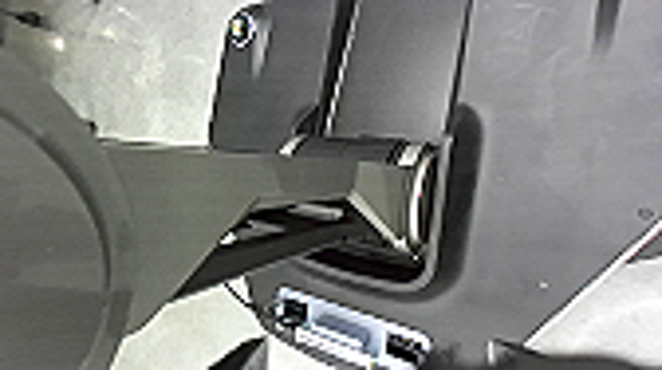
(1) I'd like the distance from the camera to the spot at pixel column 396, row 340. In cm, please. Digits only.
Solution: 42.4
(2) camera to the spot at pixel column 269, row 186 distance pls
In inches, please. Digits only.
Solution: 7.8
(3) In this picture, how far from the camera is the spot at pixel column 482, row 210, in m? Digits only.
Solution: 0.384
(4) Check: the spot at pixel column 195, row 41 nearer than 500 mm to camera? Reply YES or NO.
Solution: NO
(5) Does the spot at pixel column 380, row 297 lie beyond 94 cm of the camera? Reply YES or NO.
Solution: NO
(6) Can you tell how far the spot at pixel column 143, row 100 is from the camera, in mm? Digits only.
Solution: 1194
